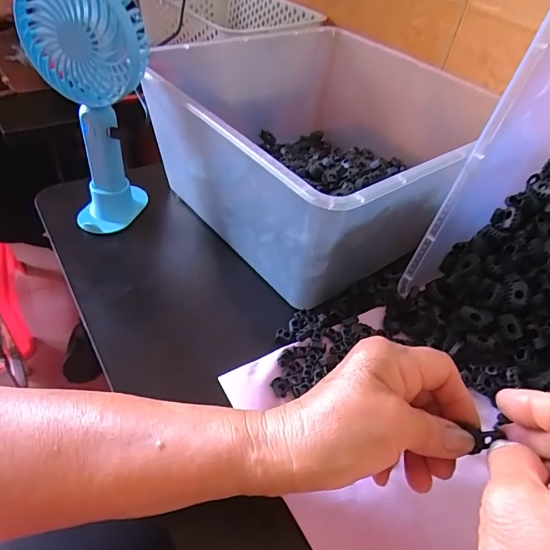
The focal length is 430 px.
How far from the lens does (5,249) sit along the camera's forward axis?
4.026 ft

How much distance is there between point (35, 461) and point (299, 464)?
0.14 m

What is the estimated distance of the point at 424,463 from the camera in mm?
260

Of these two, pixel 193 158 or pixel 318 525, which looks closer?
pixel 318 525

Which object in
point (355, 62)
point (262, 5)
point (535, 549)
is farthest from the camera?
point (262, 5)

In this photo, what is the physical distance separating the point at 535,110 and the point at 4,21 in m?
0.78

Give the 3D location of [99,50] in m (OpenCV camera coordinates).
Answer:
(-0.136, -0.174, 0.332)

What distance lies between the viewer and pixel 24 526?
0.25 metres

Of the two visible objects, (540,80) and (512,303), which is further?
(512,303)

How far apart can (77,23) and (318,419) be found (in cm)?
33.0

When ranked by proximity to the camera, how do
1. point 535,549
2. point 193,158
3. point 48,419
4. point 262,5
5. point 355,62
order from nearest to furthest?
point 535,549
point 48,419
point 193,158
point 355,62
point 262,5

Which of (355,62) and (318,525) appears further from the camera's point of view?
(355,62)

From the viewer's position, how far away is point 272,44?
20.46 inches

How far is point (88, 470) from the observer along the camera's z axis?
23.2 centimetres

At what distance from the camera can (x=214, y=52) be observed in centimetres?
48.4

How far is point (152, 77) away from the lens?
38.2cm

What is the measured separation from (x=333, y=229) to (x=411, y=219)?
0.383ft

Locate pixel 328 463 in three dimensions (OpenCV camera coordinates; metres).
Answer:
(0.026, 0.094, 0.213)

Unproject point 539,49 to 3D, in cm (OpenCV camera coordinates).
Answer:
(17.3, -14.8, 28.0)

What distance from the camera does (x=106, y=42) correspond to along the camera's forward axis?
32.5 centimetres

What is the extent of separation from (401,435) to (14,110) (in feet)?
2.15

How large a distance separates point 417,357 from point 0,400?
9.78 inches

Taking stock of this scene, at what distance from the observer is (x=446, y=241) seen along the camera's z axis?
384 millimetres
